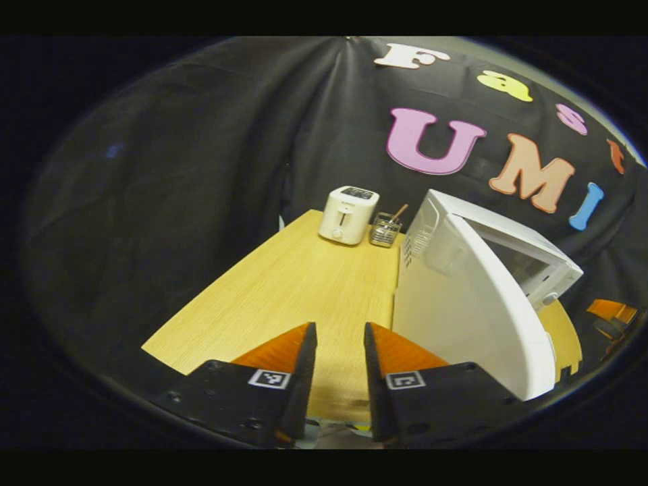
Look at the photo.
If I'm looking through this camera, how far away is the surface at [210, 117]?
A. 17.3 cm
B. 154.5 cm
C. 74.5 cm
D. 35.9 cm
D. 35.9 cm
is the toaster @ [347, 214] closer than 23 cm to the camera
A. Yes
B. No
B. No
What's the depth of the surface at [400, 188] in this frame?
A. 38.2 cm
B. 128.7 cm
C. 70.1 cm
C. 70.1 cm
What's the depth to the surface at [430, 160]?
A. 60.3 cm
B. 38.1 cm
A. 60.3 cm
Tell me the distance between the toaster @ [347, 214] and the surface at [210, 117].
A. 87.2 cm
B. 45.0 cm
B. 45.0 cm
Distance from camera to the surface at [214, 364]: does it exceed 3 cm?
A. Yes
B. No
A. Yes
